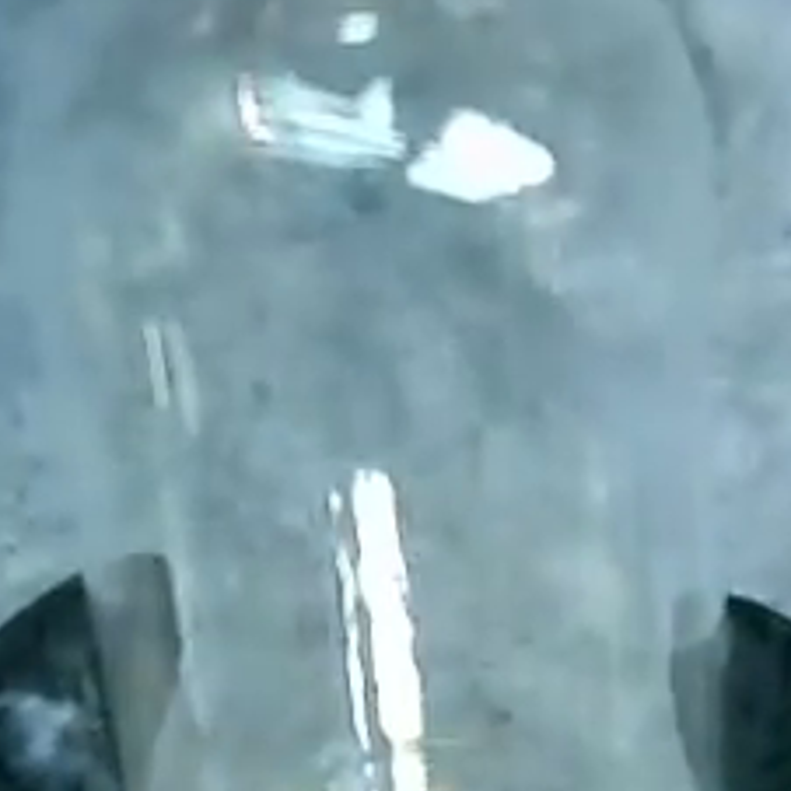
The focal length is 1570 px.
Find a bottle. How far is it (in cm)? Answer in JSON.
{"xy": [362, 134], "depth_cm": 10.7}
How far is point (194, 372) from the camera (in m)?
0.115
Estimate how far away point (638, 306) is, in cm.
11.4
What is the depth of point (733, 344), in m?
0.119
